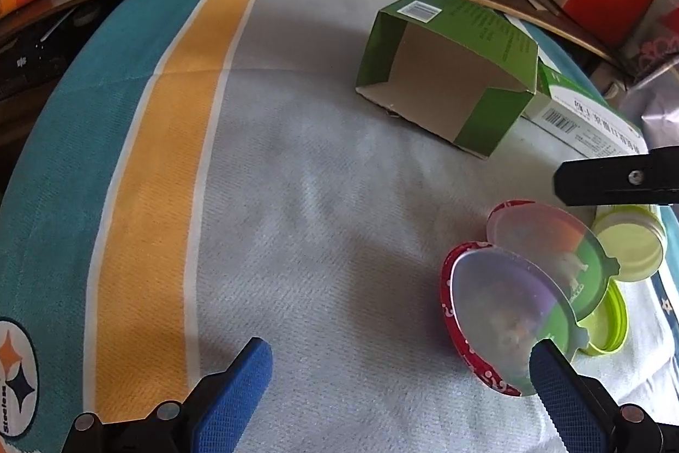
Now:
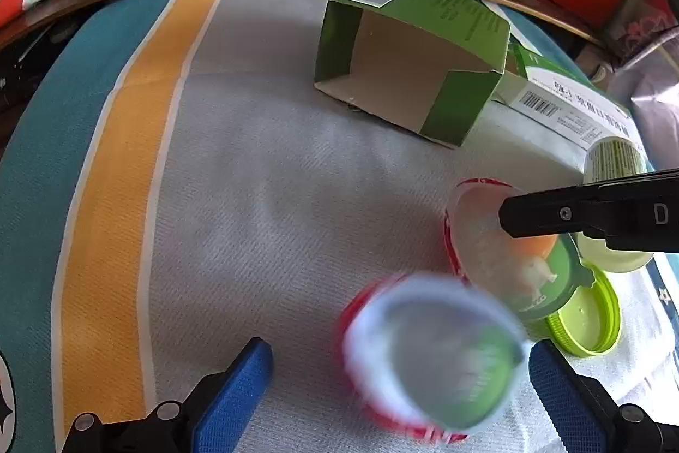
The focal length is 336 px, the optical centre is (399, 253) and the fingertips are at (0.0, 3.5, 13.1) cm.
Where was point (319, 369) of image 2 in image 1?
[362, 354]
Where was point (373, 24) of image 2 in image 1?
[414, 37]
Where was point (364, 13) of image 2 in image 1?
[408, 26]
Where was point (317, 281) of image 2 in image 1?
[363, 272]
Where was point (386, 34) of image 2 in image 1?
[428, 48]
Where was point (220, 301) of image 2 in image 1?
[269, 286]
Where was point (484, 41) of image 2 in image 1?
[518, 61]
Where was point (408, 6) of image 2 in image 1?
[450, 22]
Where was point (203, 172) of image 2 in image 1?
[250, 163]
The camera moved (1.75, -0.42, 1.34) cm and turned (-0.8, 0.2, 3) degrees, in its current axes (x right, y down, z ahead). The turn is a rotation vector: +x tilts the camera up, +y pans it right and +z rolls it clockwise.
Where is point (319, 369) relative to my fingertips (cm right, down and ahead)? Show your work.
Same point in image 1: (362, 354)
Lens distortion: too large to triangulate
Depth ≈ 11.9 cm
Right of the camera ≈ -3.0 cm
Down from the camera ≈ 4.4 cm
Offset = (right, down, depth) - fingertips = (-3.0, 4.4, 11.9) - (0.0, 3.5, 13.1) = (-3.0, 0.9, -1.2) cm
Would the fingertips close on that exact spot? maybe
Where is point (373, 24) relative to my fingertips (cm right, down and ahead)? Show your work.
Same point in image 1: (414, 37)
Lens distortion: too large to triangulate
Depth ≈ 14.1 cm
Right of the camera ≈ -1.3 cm
Down from the camera ≈ -11.5 cm
Offset = (right, down, depth) - fingertips = (-1.3, -11.5, 14.1) - (0.0, 3.5, 13.1) = (-1.3, -15.0, 1.0) cm
Would the fingertips close on that exact spot? no
